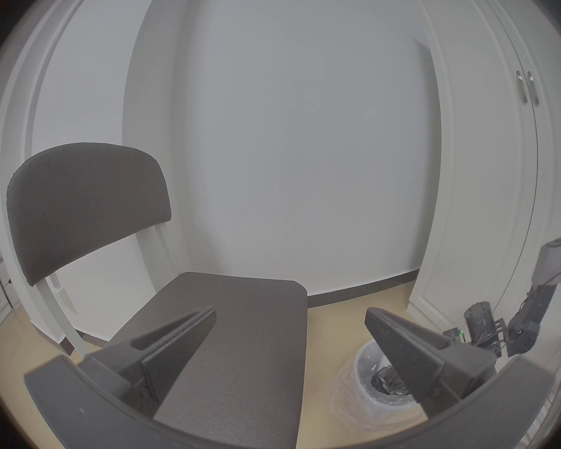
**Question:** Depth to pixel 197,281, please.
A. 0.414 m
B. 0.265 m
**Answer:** A. 0.414 m

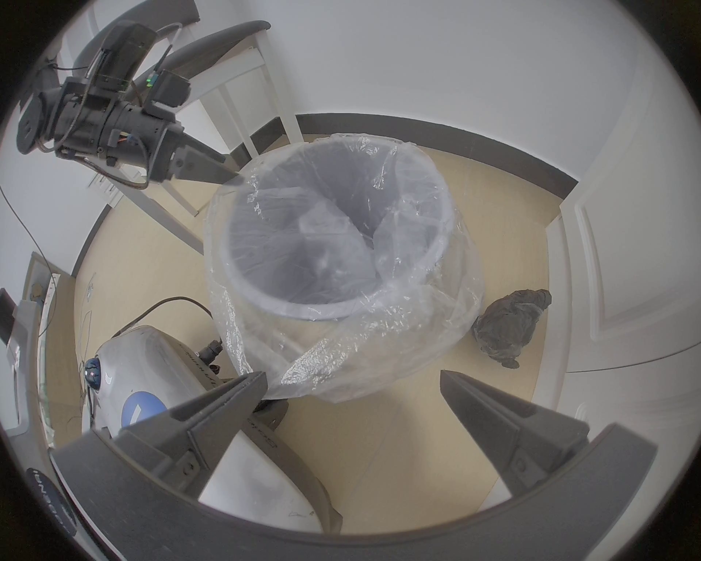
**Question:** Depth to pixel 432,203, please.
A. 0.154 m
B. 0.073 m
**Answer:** A. 0.154 m

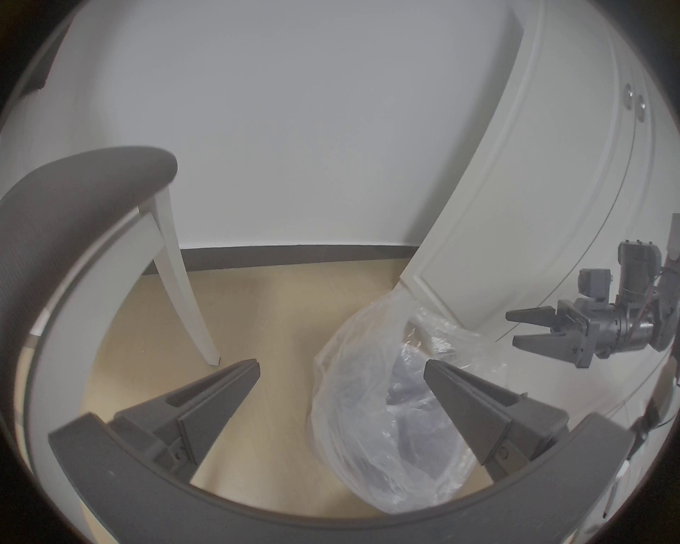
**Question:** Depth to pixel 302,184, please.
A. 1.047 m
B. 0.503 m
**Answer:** B. 0.503 m

